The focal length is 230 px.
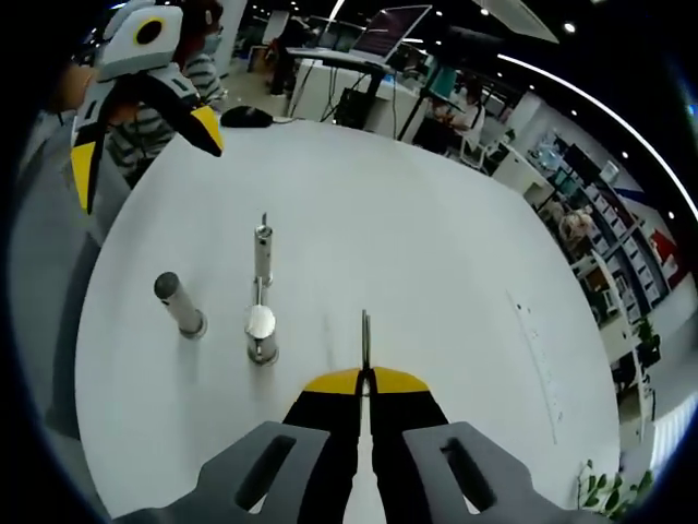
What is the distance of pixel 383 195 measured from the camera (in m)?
0.34

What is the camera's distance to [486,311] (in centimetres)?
27.9

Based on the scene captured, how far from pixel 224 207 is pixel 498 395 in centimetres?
38.8

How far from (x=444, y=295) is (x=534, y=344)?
0.662ft

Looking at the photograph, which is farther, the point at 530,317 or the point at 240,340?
the point at 530,317

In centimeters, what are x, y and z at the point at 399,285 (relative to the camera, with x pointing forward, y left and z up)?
(25.1, -4.4, -2.0)

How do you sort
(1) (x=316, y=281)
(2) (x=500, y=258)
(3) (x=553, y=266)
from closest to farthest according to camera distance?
(1) (x=316, y=281) → (2) (x=500, y=258) → (3) (x=553, y=266)

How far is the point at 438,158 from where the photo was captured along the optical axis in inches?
22.46

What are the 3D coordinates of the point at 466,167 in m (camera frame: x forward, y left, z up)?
(0.638, -0.341, 0.319)

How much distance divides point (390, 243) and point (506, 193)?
2.186ft

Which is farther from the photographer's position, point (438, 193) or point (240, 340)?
point (438, 193)

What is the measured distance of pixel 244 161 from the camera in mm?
288

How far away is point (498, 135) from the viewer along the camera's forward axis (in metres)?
1.75

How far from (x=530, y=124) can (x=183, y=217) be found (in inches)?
253.48

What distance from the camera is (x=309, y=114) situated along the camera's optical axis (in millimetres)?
1622

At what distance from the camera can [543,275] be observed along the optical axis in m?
0.43

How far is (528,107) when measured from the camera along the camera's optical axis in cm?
346.0
